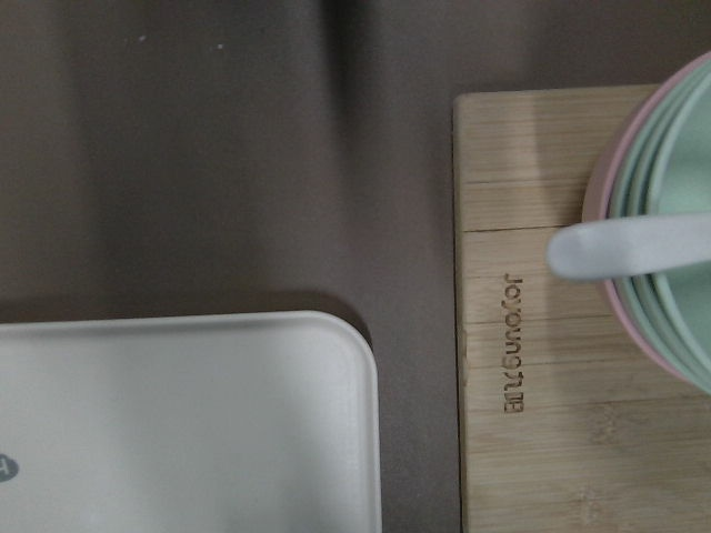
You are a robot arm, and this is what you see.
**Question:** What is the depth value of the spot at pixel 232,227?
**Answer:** 256 millimeters

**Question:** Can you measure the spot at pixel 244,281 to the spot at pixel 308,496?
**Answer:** 122 millimeters

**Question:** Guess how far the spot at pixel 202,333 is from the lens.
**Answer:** 264 millimeters

